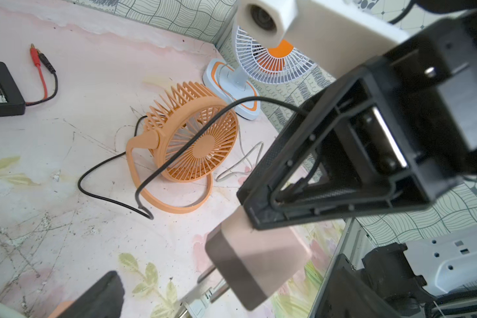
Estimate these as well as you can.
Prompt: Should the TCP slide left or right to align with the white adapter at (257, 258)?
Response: Right

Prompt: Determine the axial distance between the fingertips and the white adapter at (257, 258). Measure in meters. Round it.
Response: 0.02 meters

